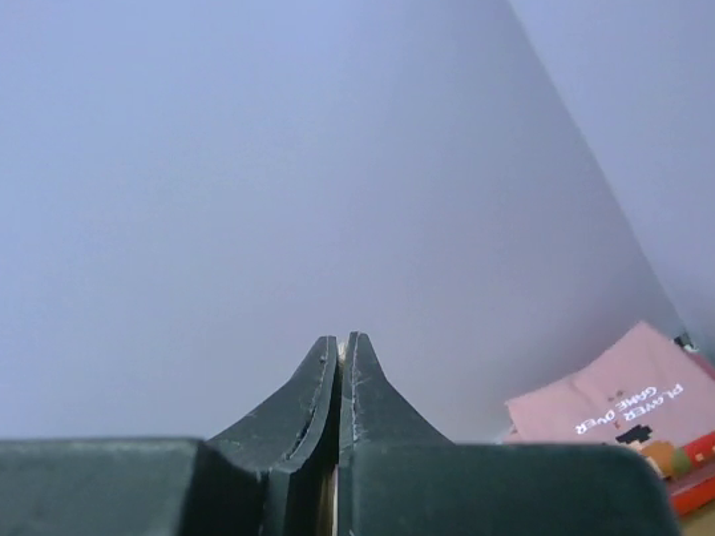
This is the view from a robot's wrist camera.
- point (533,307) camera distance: 788 mm
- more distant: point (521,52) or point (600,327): point (600,327)
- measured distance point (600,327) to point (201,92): 666 mm
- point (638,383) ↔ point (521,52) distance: 449 mm
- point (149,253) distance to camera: 711 mm
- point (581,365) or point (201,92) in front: point (201,92)
